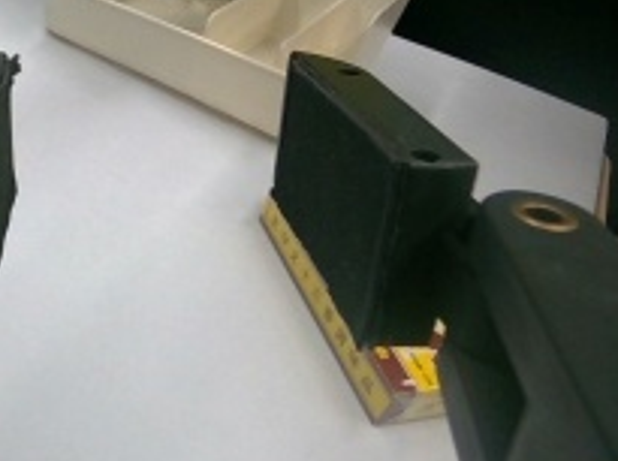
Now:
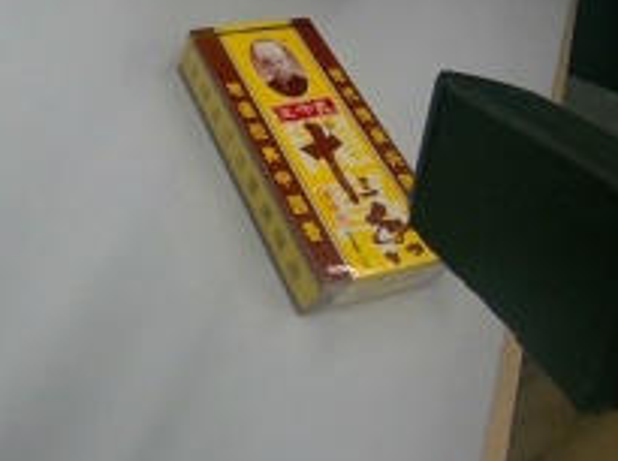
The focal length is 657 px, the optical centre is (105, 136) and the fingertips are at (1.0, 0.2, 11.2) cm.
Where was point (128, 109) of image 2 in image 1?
[220, 250]
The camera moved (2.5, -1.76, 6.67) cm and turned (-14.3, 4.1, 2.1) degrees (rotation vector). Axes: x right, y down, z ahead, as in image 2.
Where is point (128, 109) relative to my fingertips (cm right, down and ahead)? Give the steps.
Match in image 1: (220, 250)
Lens distortion: small
With the camera's turn undone = (220, 250) rotated by (14.3, -4.1, -2.1) degrees = (172, 81)
Parallax in x = 172 - 128 = 44 px
Pixels from centre = 172 - 105 = 67 px
Depth = (focal length * move right - pixels from centre * move ahead) / parallax = (657 * 2.5 - 67 * 6.67) / 44 = (1642.5 - 446.89) / 44 = 1195.61 / 44 = 27.2 cm
Right of the camera = (x - centre x) * depth / focal length = (128 - 105) * 27.2 / 657 = 1.0 cm
Down from the camera = (y - centre y) * depth / focal length = (109 - 136) * 27.2 / 657 = -1.1 cm
From the fingertips = (right, down, depth) - fingertips = (1.0, -1.1, 27.2) - (1.0, 0.2, 11.2) = (0.0, -1.3, 16.0) cm
Between the fingers? no
